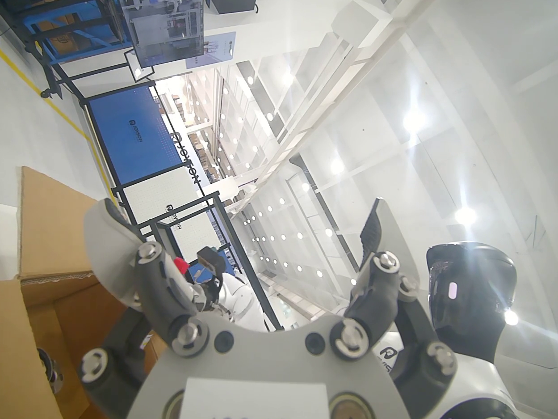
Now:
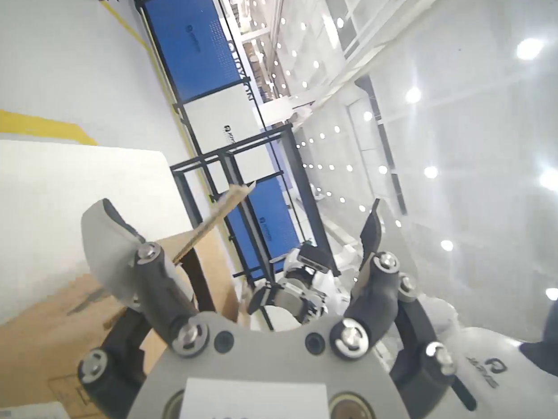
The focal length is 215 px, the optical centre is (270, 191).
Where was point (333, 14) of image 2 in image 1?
[263, 110]
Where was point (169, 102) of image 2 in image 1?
[108, 186]
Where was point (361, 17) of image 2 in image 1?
[286, 112]
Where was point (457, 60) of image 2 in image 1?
[362, 137]
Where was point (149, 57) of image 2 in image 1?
[91, 147]
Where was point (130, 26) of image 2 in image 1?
[74, 120]
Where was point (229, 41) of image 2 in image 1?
[171, 133]
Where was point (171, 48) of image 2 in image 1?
[115, 138]
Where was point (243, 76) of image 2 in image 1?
[185, 160]
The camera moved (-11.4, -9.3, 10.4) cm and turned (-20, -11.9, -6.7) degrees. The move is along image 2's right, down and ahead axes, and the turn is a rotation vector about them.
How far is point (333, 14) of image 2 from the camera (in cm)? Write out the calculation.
Same point in image 1: (263, 110)
Lens distortion: too large to triangulate
Depth ≈ 483.8 cm
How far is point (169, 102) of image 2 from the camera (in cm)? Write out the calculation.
Same point in image 1: (108, 186)
Lens distortion: small
Corrected for the turn = (108, 186) rotated by (20, 11.9, 6.7) degrees = (166, 96)
Parallax in y = 96 − 102 = -6 px, too small to triangulate
Depth ≈ 276.1 cm
